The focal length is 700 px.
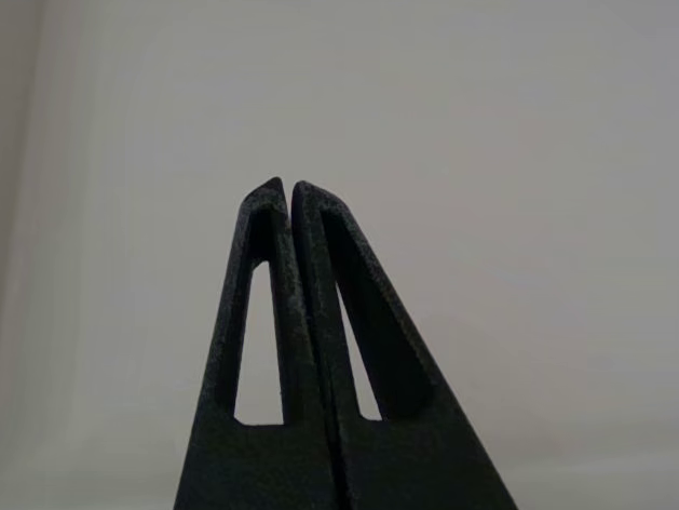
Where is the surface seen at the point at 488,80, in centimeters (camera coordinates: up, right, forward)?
(6.9, 5.8, 28.4)

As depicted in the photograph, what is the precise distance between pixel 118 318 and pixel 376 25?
167mm

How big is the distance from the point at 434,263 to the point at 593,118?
92mm

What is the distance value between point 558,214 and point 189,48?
0.522 feet

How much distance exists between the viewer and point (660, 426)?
0.21m

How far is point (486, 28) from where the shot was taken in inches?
11.83

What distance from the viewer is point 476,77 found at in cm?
28.4

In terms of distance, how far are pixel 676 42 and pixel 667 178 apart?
7.4cm

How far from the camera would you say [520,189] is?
254 mm

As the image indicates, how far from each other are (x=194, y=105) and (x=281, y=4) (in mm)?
70

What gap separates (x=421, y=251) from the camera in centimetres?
23.8

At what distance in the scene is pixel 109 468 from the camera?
19.3cm

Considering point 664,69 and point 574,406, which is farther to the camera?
point 664,69

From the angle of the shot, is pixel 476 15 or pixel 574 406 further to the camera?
pixel 476 15

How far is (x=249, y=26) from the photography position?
0.29 meters

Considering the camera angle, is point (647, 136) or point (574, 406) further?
point (647, 136)

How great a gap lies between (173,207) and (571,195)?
0.459ft

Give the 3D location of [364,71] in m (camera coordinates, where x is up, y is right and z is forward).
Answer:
(0.074, 0.009, 0.283)

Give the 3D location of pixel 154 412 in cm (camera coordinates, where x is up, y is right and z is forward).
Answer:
(-4.7, -5.5, 20.3)

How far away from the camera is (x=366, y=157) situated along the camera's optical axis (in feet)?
0.85

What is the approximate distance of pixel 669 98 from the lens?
0.926 feet
